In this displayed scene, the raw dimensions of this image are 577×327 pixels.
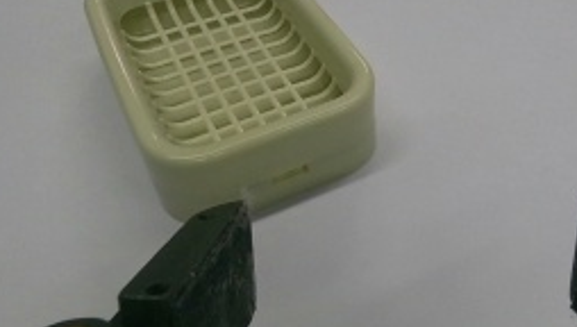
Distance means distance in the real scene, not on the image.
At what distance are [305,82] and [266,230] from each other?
6.1 centimetres

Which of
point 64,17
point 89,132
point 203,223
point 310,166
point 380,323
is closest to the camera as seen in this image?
point 203,223

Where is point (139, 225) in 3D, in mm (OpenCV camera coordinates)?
(-52, 23, 183)

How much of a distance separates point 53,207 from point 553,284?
0.178 metres

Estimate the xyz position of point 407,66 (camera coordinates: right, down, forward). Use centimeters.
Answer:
(5.6, -4.5, 22.8)

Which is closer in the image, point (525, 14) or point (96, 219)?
point (96, 219)

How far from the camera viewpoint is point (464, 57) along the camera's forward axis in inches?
9.04

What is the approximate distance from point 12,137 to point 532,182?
208 mm

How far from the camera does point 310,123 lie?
0.167 m

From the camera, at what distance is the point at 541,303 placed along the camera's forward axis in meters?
0.147

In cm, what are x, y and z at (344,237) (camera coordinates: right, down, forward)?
(2.0, 2.6, 17.1)

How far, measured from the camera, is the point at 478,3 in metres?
0.258

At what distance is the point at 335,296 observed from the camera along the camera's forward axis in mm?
157

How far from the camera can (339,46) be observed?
7.40 inches

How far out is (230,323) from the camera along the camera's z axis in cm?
8.7

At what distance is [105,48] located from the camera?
0.652ft

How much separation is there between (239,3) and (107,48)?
0.245ft

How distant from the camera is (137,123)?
170 millimetres

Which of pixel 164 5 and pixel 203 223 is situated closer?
pixel 203 223

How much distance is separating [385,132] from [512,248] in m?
0.070

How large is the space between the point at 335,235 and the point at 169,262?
0.100 metres

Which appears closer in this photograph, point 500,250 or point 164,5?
point 500,250

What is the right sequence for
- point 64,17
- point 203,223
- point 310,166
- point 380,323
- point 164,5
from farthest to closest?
1. point 64,17
2. point 164,5
3. point 310,166
4. point 380,323
5. point 203,223
